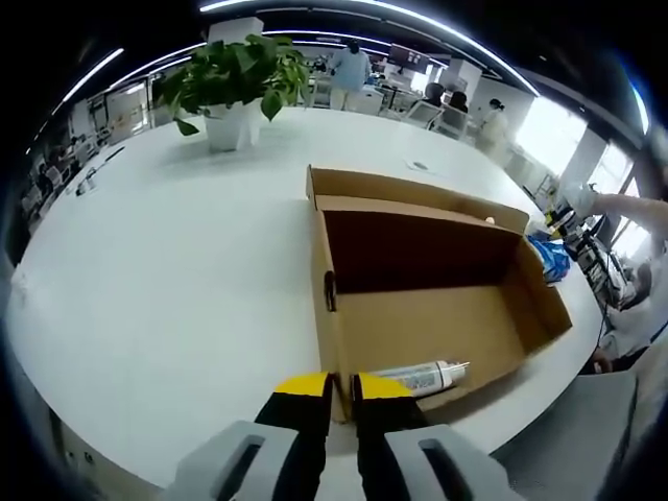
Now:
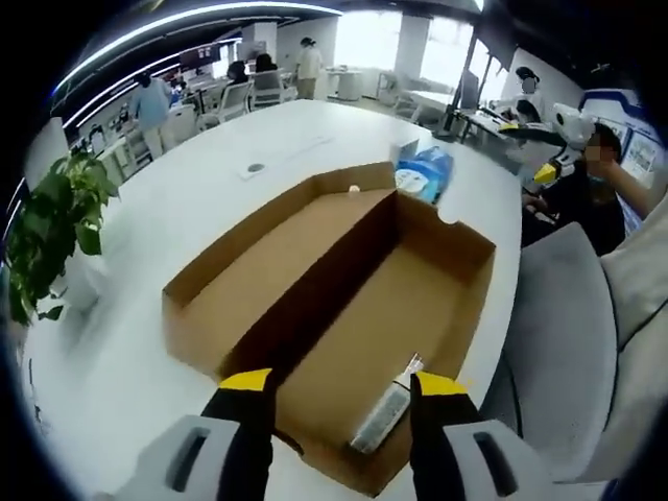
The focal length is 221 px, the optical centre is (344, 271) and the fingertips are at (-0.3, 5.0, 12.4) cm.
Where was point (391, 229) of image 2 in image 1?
[501, 266]
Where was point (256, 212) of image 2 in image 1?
[409, 181]
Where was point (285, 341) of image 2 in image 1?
[374, 272]
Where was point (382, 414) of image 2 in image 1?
[406, 378]
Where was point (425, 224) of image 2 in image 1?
[527, 278]
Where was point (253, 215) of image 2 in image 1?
[405, 181]
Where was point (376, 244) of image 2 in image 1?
[483, 268]
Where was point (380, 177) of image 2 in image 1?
[514, 221]
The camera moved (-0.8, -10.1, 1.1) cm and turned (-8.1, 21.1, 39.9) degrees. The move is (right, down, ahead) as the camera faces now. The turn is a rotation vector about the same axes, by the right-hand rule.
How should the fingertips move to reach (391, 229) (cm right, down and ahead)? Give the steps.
In image 1: (501, 266)
Lens distortion: too large to triangulate
Estimated depth ≈ 31.0 cm
Right of the camera ≈ 6.9 cm
Down from the camera ≈ -6.1 cm
Offset = (right, down, depth) - fingertips = (6.9, -6.1, 31.0) - (-0.3, 5.0, 12.4) = (7.2, -11.1, 18.6) cm
Is that point where the fingertips would close? no
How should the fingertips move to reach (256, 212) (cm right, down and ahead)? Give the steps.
In image 1: (409, 181)
Lens distortion: too large to triangulate
Estimated depth ≈ 29.3 cm
Right of the camera ≈ -12.7 cm
Down from the camera ≈ -8.6 cm
Offset = (right, down, depth) - fingertips = (-12.7, -8.6, 29.3) - (-0.3, 5.0, 12.4) = (-12.4, -13.6, 16.9) cm
Is that point where the fingertips would close? no
